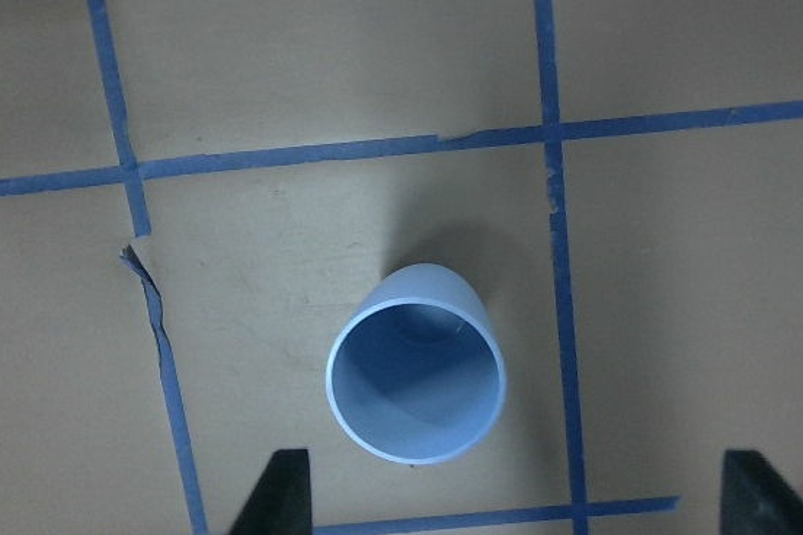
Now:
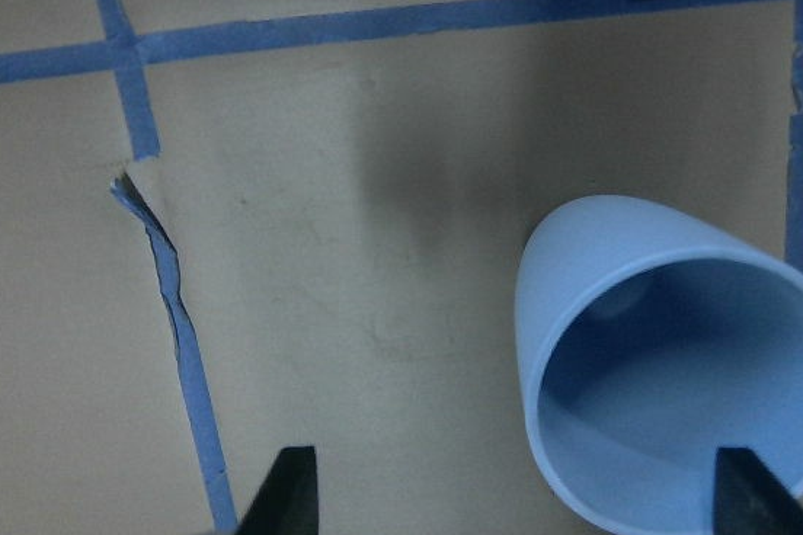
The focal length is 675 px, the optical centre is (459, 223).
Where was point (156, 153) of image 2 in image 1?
[149, 233]
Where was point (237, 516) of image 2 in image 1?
[196, 476]
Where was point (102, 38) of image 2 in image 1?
[118, 164]
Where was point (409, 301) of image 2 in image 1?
[308, 330]
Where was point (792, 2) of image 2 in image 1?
[542, 144]
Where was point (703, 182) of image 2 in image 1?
[496, 255]
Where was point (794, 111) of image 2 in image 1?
[551, 211]
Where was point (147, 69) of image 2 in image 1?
[144, 182]
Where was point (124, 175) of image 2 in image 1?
[128, 246]
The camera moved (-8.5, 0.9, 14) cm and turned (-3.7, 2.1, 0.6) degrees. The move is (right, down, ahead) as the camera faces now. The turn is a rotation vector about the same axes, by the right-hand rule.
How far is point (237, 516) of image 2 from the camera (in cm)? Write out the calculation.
Same point in image 1: (196, 476)
Lens distortion: small
With the camera's turn undone = (196, 476) rotated by (3.7, -2.1, -0.6) degrees = (176, 434)
Parallax in y = 434 − 516 = -82 px
Pixels from centre = 434 − 223 = 211 px
Depth = (focal length × move down − pixels from centre × move ahead) / parallax = (675 × 0.9 − 211 × 14) / (-82) = (607.5 − 2954) / (-82) = -2346.5 / (-82) = 28.6 cm
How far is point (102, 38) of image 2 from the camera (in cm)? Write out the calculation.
Same point in image 1: (118, 164)
Lens distortion: small
With the camera's turn undone = (118, 164) rotated by (3.7, -2.1, -0.6) degrees = (83, 122)
Parallax in y = 122 − 38 = 84 px
Pixels from centre = 122 − 223 = -101 px
Depth = (focal length × move down − pixels from centre × move ahead) / parallax = (675 × 0.9 − (-101) × 14) / 84 = (607.5 − (-1414)) / 84 = 2021.5 / 84 = 24.1 cm
